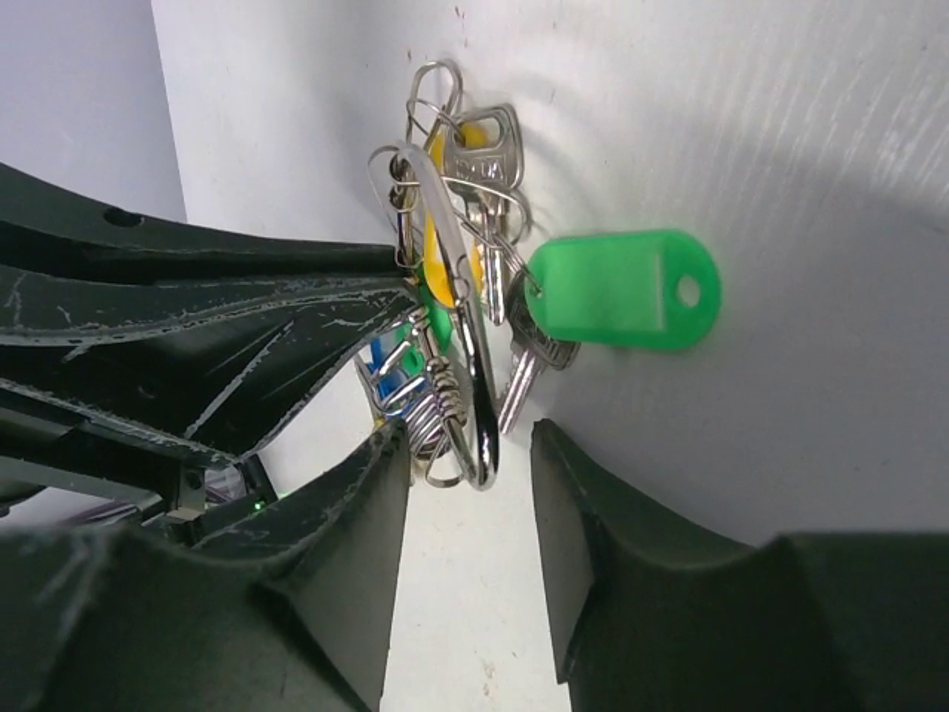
When shrinking the frame from the left edge only, which survives the crop longest, the yellow tag at (472, 134) or the green key at (644, 289)?
Answer:
the green key
Shifting my gaze from the yellow tag at (472, 134) to the green key at (644, 289) in this shot, do my eyes move right or left?
Answer:
right
